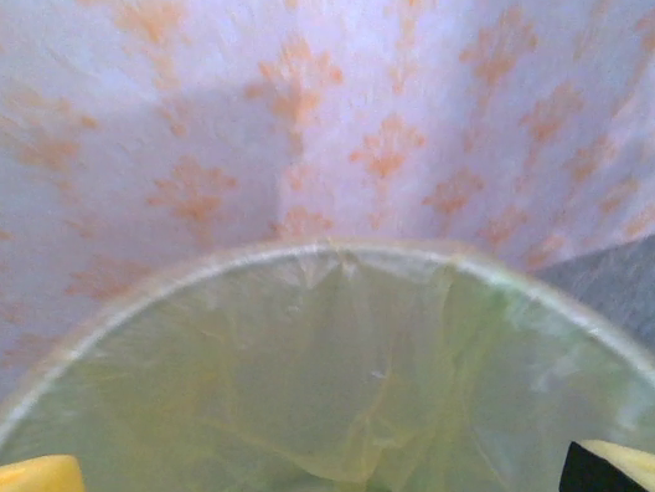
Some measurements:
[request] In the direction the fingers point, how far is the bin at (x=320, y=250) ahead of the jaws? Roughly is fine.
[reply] Looks like 13 cm.
